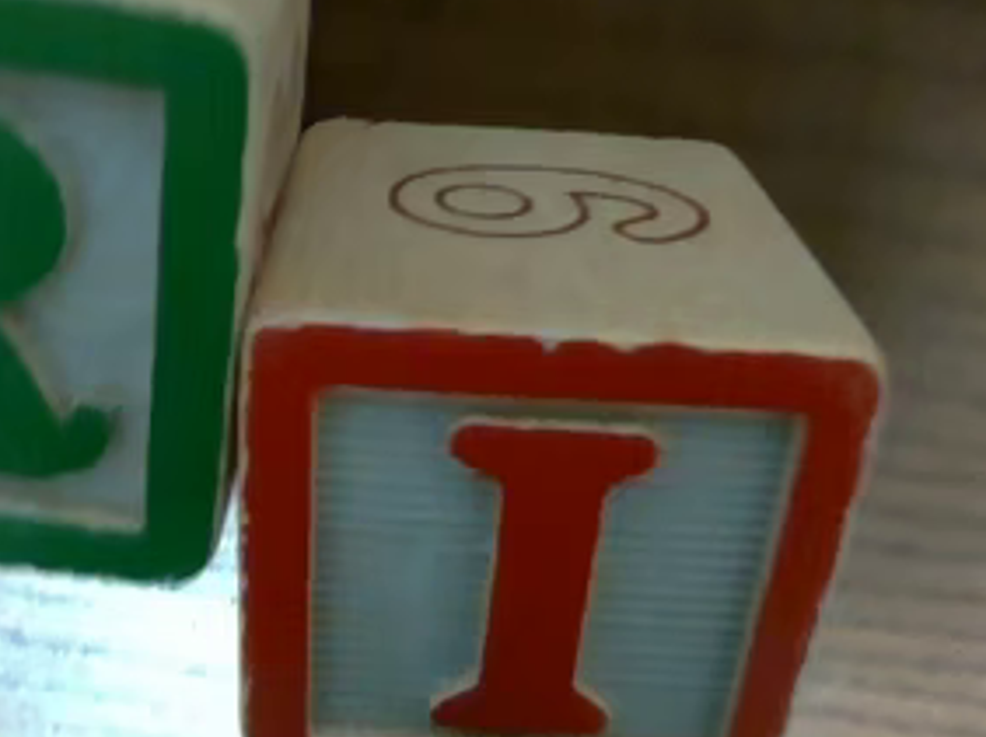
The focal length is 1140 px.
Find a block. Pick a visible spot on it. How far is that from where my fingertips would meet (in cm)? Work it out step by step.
Where the fingertips would meet: at (360, 725), depth ~ 9.5 cm
Block: at (564, 361), depth ~ 5.1 cm
Ahead = object depth - fingertip depth = 5.1 - 9.5 = -4.4 cm
Right of the fingertips ~ 0.9 cm
Down from the fingertips ~ -3.2 cm
Total distance = sqrt(ahead**2 + right**2 + down**2) = sqrt((-4.4)**2 + 0.9**2 + (-3.2)**2) = 5.5 cm
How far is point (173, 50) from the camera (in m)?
0.05
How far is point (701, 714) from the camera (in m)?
0.06
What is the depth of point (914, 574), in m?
0.09
